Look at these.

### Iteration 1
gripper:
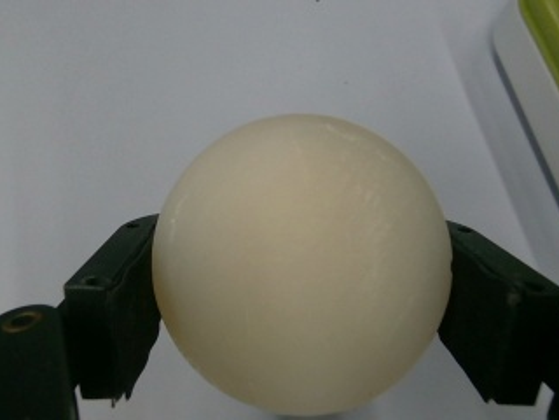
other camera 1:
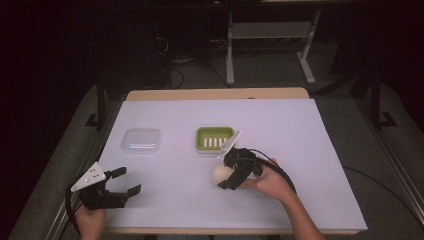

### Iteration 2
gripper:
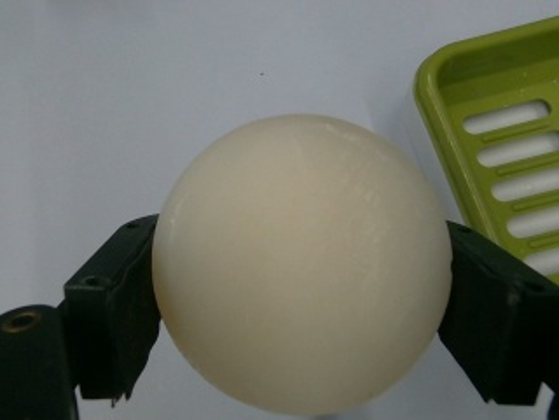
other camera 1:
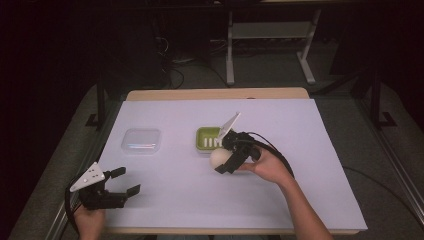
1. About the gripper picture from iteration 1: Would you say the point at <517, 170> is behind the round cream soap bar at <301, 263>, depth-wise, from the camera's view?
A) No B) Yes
B
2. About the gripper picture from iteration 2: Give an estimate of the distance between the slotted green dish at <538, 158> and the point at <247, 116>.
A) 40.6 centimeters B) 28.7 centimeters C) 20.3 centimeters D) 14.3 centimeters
D
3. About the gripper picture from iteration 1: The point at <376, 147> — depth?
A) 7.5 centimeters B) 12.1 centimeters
A
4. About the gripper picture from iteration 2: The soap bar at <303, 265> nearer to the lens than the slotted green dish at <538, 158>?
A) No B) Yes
B
